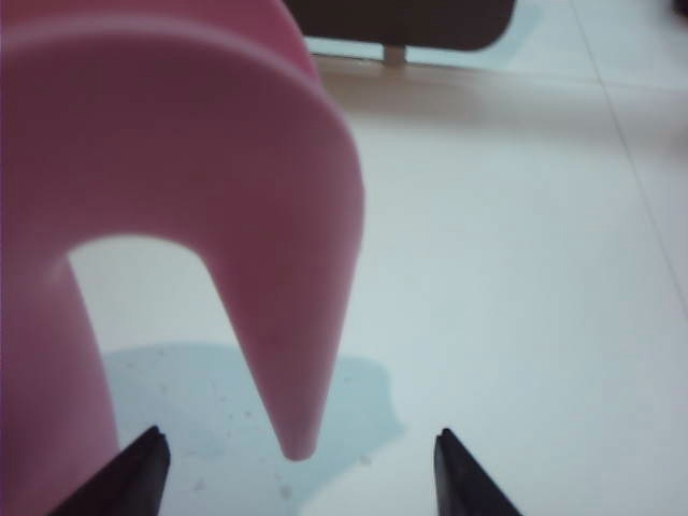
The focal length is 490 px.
How far off is point (148, 315) from whoever took this picture? Answer in a sentence.
Point (148, 315) sits about 28.4 centimetres away.

what depth is point (461, 402) at
Tell me briefly.
25.3 centimetres or so.

If you stretched a string from point (328, 448) straight to point (372, 220), how long would it be? Answer in a sentence.
It comes to 16.0 centimetres.

Is point (328, 448) less than 51 centimetres away from where the picture was taken? Return a boolean.
True

how far apart point (218, 378) and point (184, 490)
Tell me briefly.
Just about 5.5 centimetres.

Which one is closer to the lens, point (213, 300) or point (184, 490), in this image? Answer in a sentence.
Point (184, 490) is closer to the camera.

